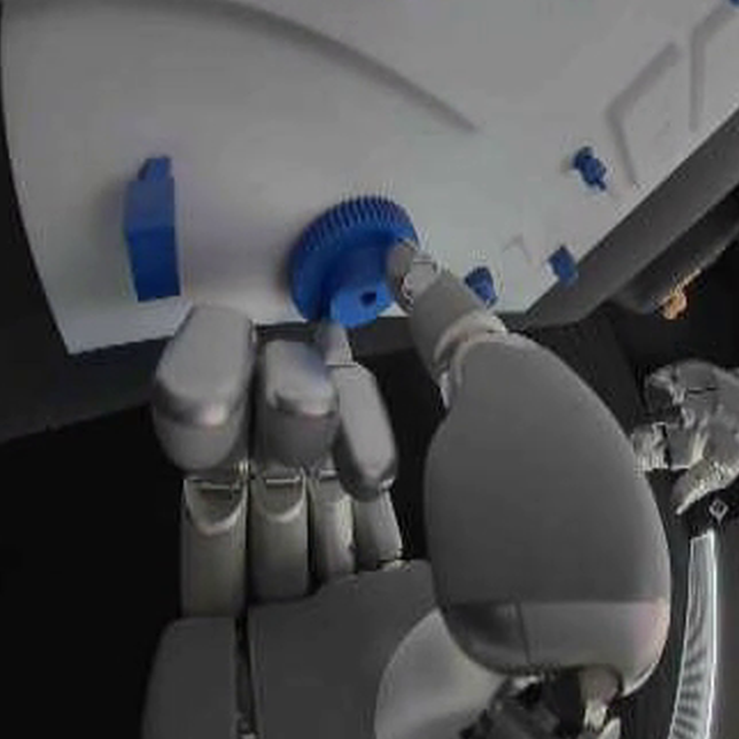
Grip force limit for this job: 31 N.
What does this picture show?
A grey robot hand reaches for a blue gear on a white surface, with other small blue parts nearby and another robot hand at the right.

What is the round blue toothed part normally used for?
It is a gear, used to pass turning motion from one part of a machine to another.

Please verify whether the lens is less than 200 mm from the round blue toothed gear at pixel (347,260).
yes

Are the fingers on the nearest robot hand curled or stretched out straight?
Curled

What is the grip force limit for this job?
31 N

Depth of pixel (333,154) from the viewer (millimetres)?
~94 mm

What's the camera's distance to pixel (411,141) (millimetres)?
~100 mm

